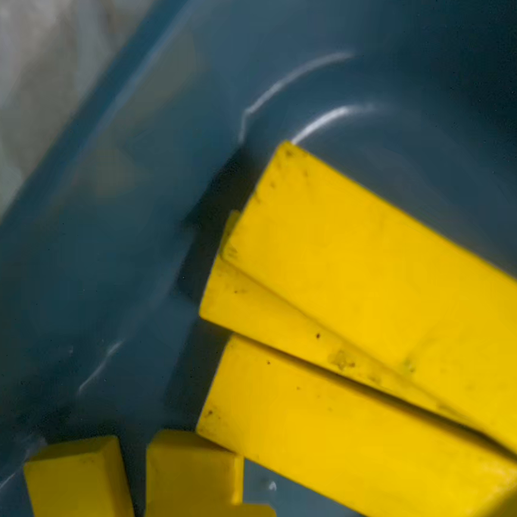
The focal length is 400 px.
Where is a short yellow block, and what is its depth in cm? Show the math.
Pixel: (423, 476)
Edges: (346, 506), (396, 402)
Span in pixels = √((396 − 346)² + (506 − 402)²) = 115 px
True span ≈ 3.2 cm
Distance = focal length × true span / span in pixels = 400 × 3.2 / 115 = 11.1 cm
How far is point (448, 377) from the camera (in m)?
0.095
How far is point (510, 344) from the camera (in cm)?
9.1
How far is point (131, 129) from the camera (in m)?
0.070
